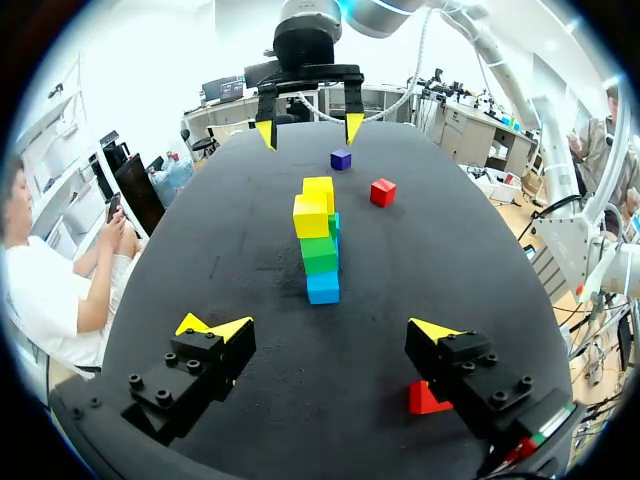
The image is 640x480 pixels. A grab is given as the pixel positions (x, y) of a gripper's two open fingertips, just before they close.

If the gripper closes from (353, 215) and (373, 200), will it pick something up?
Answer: No

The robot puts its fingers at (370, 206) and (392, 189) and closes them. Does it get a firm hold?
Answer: Yes

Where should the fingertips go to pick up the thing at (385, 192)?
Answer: [[361, 191], [395, 209]]

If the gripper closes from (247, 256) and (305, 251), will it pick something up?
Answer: No

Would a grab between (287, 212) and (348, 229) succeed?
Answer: Yes

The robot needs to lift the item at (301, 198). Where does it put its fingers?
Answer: [[287, 232], [342, 230]]

